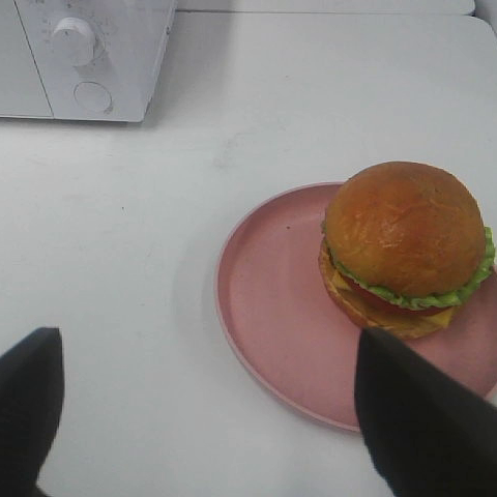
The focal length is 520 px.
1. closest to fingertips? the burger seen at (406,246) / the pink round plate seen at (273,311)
burger
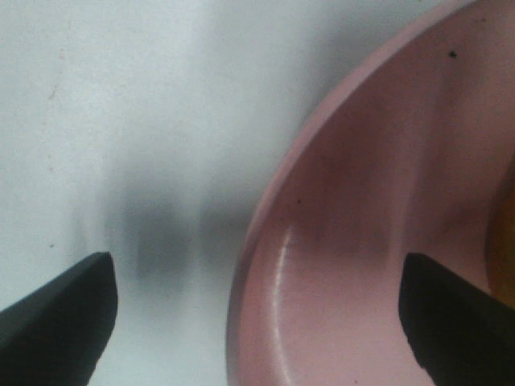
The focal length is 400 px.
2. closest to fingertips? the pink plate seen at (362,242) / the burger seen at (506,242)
pink plate
